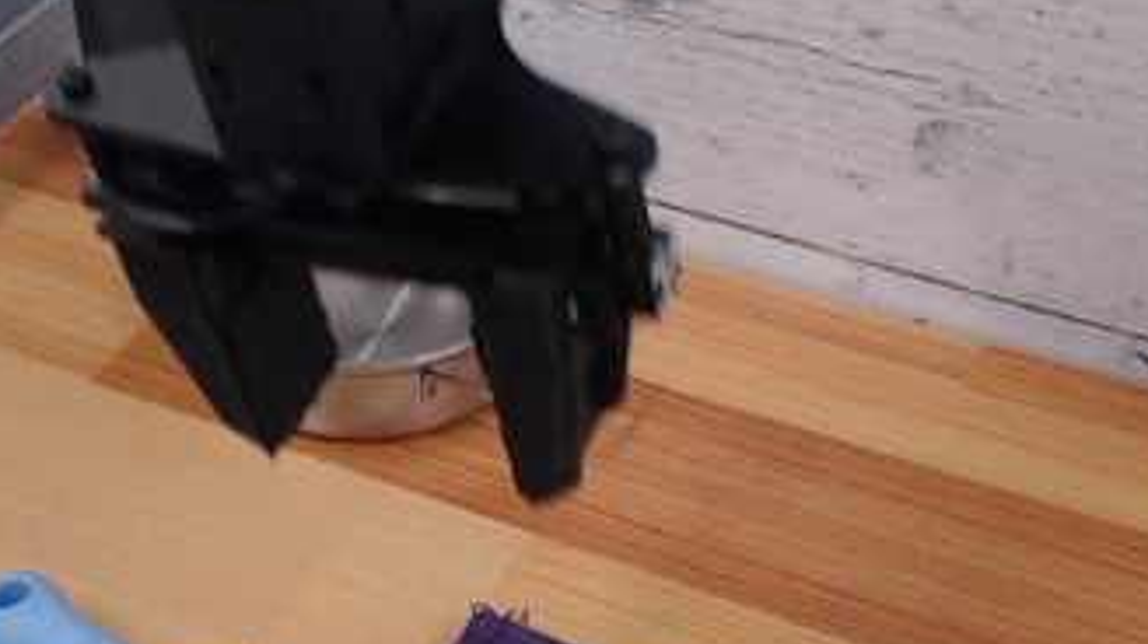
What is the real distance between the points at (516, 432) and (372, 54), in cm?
6.6
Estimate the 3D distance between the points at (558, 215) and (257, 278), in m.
0.070
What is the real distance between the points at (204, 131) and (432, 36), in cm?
3.7
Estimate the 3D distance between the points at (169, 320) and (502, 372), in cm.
6.1
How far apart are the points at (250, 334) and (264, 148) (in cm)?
5.0
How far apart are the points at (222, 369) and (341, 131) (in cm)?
6.4
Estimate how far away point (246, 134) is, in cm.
30.8
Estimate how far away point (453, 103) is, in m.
0.310
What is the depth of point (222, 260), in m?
0.341
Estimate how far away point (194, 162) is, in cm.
33.6
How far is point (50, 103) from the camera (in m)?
0.331
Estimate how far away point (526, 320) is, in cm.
31.0
